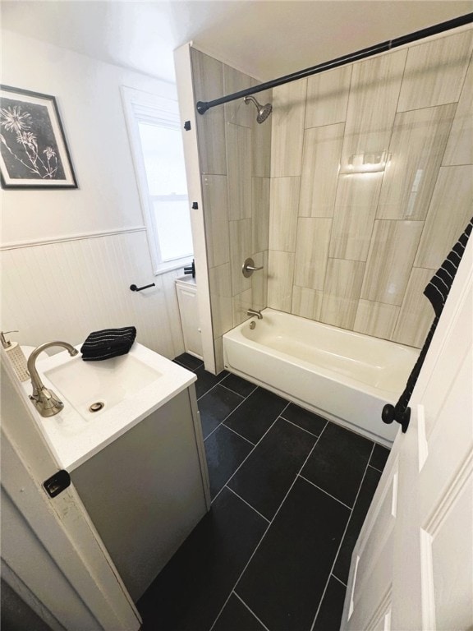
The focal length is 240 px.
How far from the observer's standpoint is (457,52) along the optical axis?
1333 millimetres

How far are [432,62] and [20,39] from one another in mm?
2232

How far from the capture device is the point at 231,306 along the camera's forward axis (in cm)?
220

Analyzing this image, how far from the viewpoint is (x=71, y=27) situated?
4.00 ft

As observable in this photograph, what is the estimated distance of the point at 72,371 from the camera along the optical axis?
111 centimetres

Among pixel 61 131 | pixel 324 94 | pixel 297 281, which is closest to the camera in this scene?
pixel 61 131

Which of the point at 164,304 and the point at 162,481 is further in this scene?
the point at 164,304

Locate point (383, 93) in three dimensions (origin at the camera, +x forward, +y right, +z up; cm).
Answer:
(157, 95, 143)

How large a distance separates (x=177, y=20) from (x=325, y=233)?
61.5 inches

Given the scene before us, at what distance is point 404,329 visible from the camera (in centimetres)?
193

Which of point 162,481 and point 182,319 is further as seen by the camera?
point 182,319

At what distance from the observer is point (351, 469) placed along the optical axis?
1480mm

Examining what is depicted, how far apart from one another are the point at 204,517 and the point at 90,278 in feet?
5.41

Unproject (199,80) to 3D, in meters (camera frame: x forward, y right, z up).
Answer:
(1.46, -0.22, 1.41)

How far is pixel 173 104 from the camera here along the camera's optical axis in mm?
1998

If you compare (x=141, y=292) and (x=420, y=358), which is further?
(x=141, y=292)

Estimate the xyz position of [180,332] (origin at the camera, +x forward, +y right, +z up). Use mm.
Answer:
(2533, -585, -175)

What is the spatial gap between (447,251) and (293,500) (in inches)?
72.6

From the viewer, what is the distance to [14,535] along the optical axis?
44cm

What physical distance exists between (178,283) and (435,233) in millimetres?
2027

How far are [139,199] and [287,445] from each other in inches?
83.2

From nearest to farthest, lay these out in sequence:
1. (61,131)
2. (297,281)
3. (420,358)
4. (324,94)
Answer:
(420,358)
(61,131)
(324,94)
(297,281)

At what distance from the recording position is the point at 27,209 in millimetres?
1396
